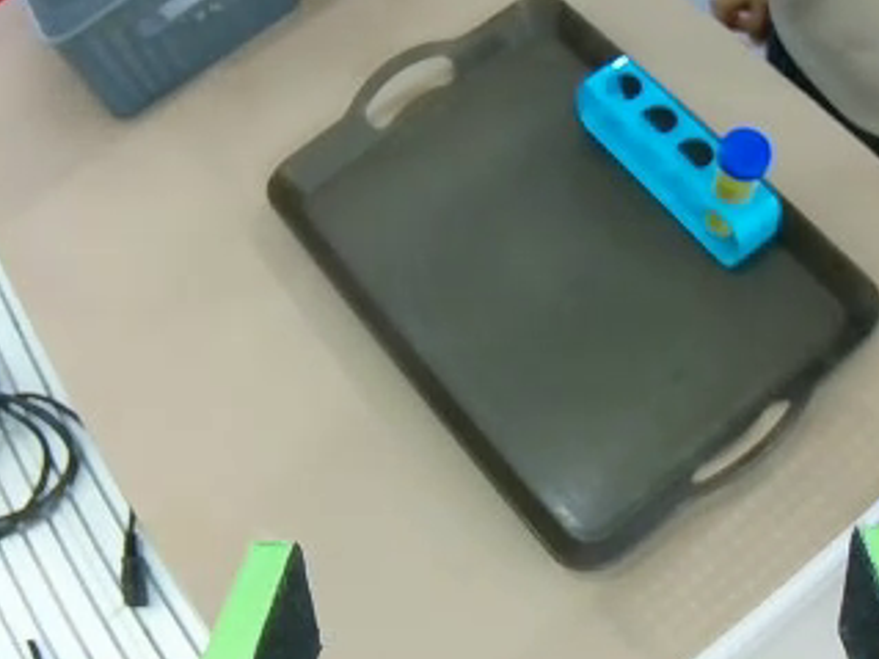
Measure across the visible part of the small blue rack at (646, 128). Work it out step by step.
Real size ≈ 17.7 cm
Edge pixels: (593, 73), (765, 244)
Apparent size = √((765 − 593)² + (244 − 73)²) = 243 px
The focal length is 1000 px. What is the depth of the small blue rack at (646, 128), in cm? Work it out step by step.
Depth = focal length × real size ÷ apparent size = 1000 × 17.7 ÷ 243 = 72.8 cm
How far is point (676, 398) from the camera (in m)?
0.670
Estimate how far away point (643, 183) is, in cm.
74.0
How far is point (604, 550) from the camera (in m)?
0.614
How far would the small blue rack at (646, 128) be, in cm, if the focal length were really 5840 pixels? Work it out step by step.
Depth = focal length × real size ÷ apparent size = 5840 × 17.7 ÷ 243 = 425.4 cm
